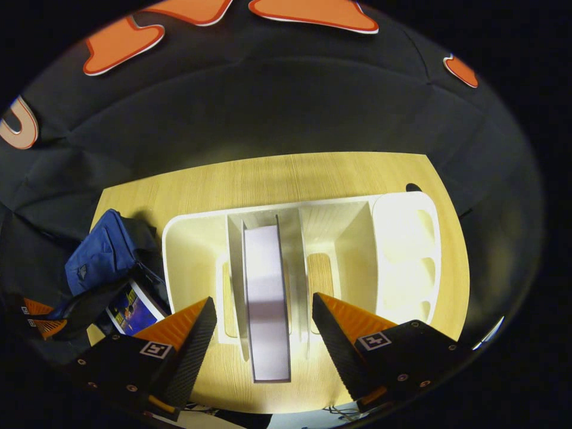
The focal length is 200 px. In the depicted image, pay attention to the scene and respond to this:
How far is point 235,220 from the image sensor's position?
0.21 meters

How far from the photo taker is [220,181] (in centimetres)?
42.5

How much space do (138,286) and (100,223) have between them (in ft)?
0.59

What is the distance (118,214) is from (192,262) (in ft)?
0.73

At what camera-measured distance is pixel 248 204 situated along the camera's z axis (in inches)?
15.72

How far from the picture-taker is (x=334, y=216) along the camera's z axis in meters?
0.24

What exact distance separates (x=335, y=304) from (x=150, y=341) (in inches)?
4.69

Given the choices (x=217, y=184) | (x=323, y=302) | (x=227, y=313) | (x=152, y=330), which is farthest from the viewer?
(x=217, y=184)

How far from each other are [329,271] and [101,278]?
1.462 ft

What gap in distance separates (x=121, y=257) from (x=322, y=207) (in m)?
0.36

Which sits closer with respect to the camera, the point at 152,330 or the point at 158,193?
the point at 152,330

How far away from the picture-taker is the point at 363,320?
0.09 meters

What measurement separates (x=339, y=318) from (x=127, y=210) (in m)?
0.56

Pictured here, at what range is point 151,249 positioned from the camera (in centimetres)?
32.6

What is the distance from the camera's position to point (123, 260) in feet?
0.82

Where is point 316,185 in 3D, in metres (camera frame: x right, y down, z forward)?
(0.068, -0.073, 0.414)

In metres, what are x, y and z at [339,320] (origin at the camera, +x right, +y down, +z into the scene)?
(0.035, 0.071, 0.096)

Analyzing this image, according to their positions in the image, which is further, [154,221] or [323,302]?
[154,221]

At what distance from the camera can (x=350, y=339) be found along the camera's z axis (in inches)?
2.94

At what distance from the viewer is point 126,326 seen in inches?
8.07

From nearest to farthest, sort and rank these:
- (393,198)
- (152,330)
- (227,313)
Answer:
(152,330), (393,198), (227,313)

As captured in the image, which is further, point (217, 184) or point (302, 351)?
point (217, 184)

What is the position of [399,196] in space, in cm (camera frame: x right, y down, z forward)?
(14.3, -2.5, 20.7)
